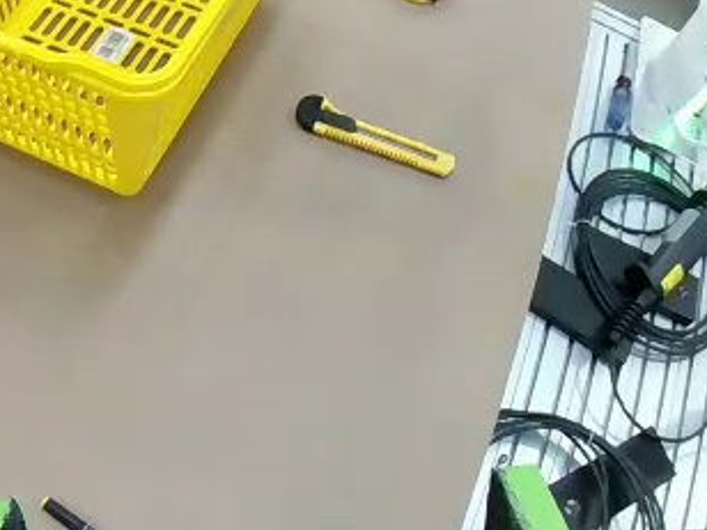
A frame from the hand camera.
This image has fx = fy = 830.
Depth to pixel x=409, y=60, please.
781 millimetres

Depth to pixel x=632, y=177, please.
967 millimetres

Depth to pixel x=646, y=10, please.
2333 millimetres

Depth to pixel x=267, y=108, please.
714 millimetres

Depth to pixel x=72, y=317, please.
584 millimetres

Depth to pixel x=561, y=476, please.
770 millimetres

